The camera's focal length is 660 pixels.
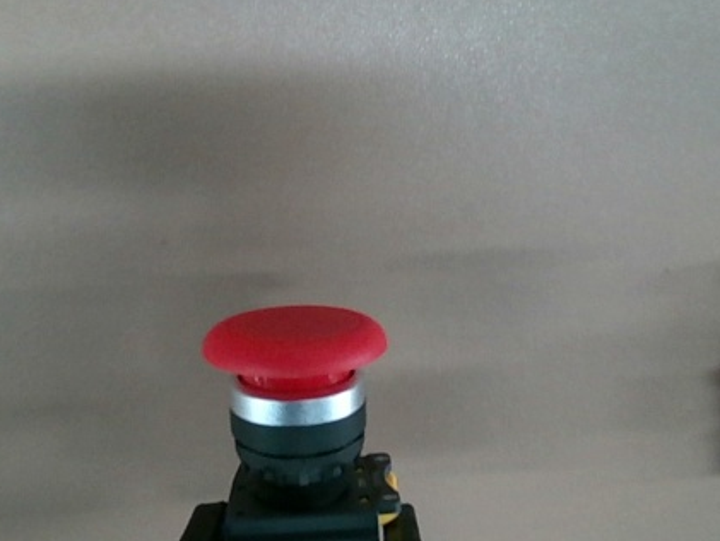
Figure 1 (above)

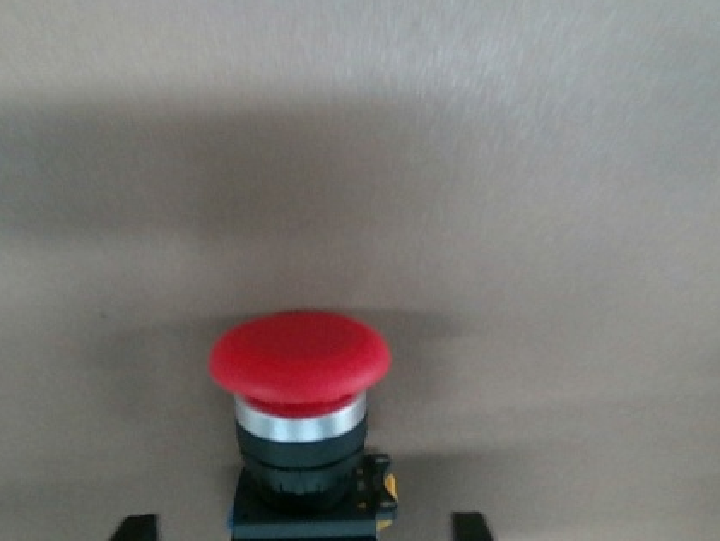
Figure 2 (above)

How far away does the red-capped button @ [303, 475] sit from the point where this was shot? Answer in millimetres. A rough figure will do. About 136 millimeters.
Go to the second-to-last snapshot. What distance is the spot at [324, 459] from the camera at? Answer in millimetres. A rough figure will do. Around 130 millimeters.
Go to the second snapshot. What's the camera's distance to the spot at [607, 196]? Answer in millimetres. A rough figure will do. 152 millimeters.
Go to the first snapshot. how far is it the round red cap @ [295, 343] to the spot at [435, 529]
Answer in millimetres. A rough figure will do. 132 millimeters or so.
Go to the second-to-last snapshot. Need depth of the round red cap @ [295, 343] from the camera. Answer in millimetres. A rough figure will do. Depth: 126 millimeters.
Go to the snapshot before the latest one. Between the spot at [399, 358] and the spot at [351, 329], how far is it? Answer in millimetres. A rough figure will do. Looks like 78 millimeters.
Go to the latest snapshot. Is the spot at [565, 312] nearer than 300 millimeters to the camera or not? Yes.
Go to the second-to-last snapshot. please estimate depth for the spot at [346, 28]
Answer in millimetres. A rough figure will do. Approximately 180 millimeters.
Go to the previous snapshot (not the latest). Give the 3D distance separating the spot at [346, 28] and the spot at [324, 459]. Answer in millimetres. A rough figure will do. My estimate is 114 millimeters.
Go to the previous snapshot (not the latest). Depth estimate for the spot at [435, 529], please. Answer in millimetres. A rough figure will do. That's 227 millimeters.
